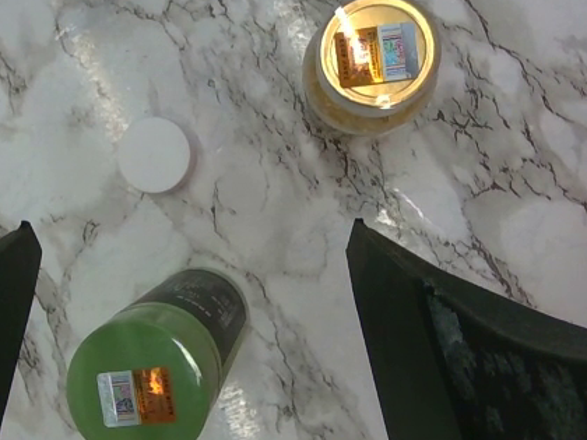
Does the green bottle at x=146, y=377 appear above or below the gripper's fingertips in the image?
below

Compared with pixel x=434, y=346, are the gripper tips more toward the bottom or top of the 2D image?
top

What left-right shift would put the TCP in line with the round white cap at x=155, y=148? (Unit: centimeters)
2.2 to the left

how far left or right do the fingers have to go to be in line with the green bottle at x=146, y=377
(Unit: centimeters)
1.6 to the left

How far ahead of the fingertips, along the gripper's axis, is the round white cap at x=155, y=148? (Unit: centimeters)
10.7

